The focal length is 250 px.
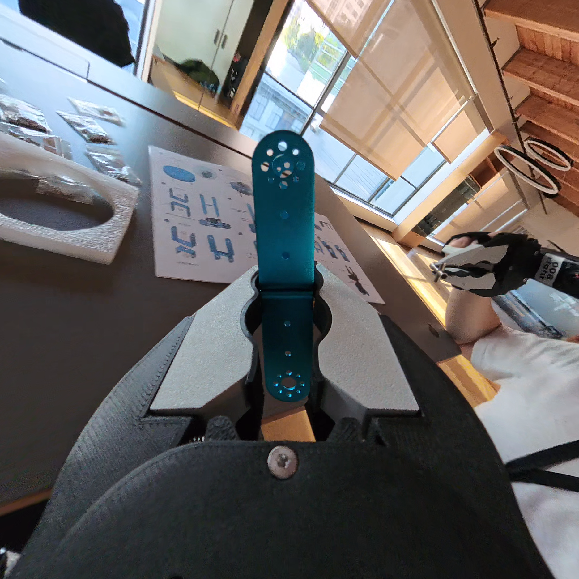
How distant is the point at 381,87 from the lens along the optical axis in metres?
3.57

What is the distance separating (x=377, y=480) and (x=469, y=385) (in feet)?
13.15

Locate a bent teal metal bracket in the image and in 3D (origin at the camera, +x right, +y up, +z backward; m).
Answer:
(283, 213), at (-0.002, 0.031, -0.102)

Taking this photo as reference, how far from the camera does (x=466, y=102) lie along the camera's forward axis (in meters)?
4.27

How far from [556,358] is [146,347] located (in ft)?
2.07

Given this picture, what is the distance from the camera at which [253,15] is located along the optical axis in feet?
8.68

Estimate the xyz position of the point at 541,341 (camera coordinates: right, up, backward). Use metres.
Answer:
(0.474, -0.098, -0.469)

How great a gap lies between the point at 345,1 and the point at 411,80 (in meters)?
1.50

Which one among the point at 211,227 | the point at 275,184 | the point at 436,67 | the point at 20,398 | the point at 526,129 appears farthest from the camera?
the point at 526,129

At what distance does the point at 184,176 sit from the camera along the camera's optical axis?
1.283 ft

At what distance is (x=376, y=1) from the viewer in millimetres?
2787

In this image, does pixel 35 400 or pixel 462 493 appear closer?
pixel 462 493

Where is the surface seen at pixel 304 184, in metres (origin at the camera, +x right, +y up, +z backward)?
(0.006, 0.042, -0.098)

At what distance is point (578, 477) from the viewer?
31.2cm

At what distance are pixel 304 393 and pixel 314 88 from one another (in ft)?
14.43

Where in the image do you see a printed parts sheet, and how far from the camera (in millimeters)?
[193,223], 327 millimeters

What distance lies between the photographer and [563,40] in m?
3.07

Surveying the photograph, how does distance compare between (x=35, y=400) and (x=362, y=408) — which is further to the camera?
(x=35, y=400)

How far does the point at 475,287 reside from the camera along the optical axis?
13.62 inches

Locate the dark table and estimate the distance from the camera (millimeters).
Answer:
(90,296), 197 millimeters
